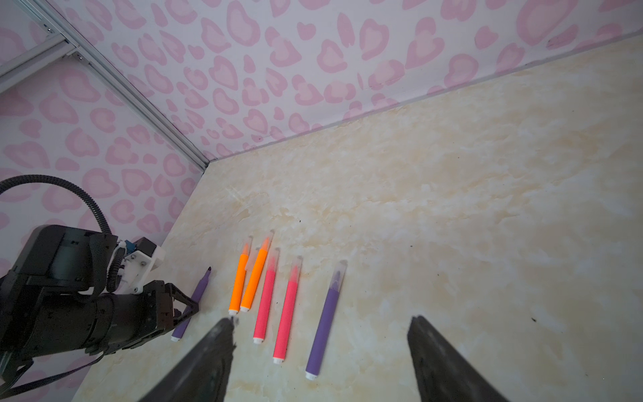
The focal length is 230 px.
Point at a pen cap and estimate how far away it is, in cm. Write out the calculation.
Position in the image: (340, 268)
Endpoints: (334, 289), (343, 260)
Size in pixels = √((343 - 334)² + (289 - 260)²) = 30 px
Physical size ≈ 4.1 cm
Distance = focal length × physical size / size in pixels = 230 × 4.1 / 30 = 31.4 cm
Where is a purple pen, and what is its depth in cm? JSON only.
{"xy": [320, 341], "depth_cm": 28.1}
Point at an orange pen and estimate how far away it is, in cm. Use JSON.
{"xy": [248, 295], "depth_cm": 36.6}
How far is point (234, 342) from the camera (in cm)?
34.3
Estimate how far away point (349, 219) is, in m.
0.376
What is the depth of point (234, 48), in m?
0.498
